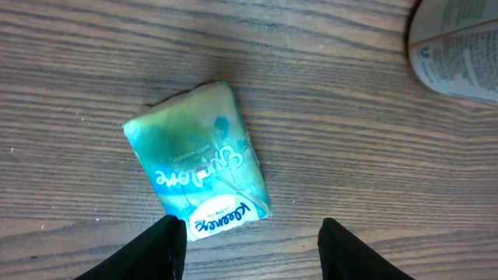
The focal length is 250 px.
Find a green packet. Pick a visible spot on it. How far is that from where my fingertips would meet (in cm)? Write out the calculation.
Where the fingertips would meet: at (247, 230), depth ≈ 9.5 cm
Green packet: at (189, 140), depth ≈ 11.5 cm
Forward = object depth - fingertip depth = 11.5 - 9.5 = 2.0 cm
Right of the fingertips ≈ -2.6 cm
Down from the fingertips ≈ -3.4 cm
Total distance = sqrt(forward^2 + right^2 + down^2) = sqrt(2.0^2 + (-2.6)^2 + (-3.4)^2) = 4.7 cm
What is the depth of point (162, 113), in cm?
11.4
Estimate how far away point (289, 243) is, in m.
0.175
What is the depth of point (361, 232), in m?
0.178
